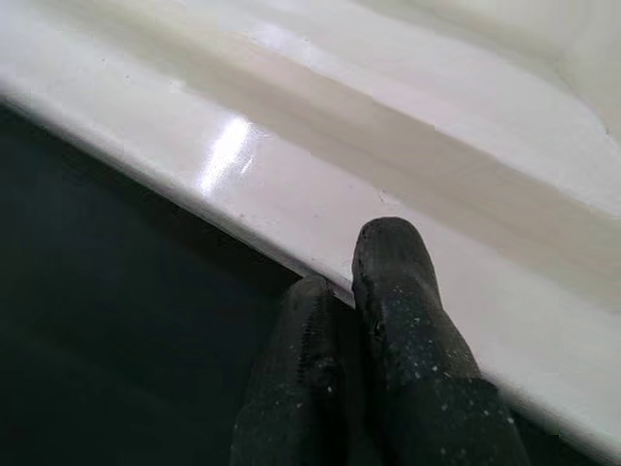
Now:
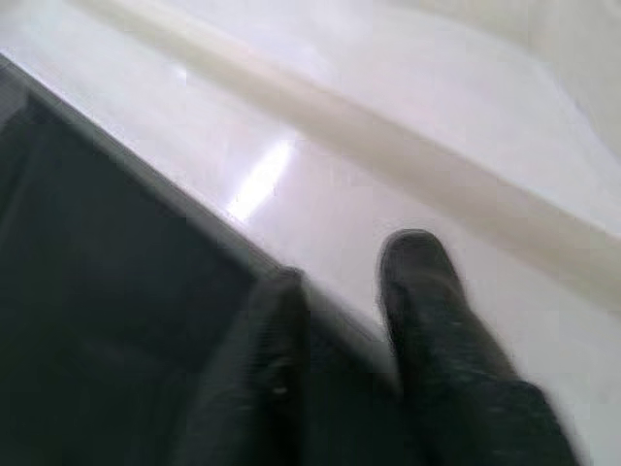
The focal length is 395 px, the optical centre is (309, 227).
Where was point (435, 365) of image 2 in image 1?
on the gripper
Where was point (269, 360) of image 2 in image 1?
on the gripper
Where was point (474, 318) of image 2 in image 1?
on the gripper
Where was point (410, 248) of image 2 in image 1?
on the gripper
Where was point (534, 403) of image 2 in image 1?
on the gripper
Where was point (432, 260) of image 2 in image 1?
on the gripper
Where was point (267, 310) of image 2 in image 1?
on the gripper
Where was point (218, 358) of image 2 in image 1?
on the gripper
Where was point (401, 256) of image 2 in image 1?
on the gripper
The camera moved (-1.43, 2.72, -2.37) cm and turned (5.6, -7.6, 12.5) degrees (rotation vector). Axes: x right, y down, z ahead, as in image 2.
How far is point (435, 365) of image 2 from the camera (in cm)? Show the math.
Match in image 1: it moves with the camera, so can't triangulate
Depth by eye ~ 6.0 cm
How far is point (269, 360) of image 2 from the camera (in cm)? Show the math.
Match in image 1: it moves with the camera, so can't triangulate
Depth by eye ~ 6.3 cm
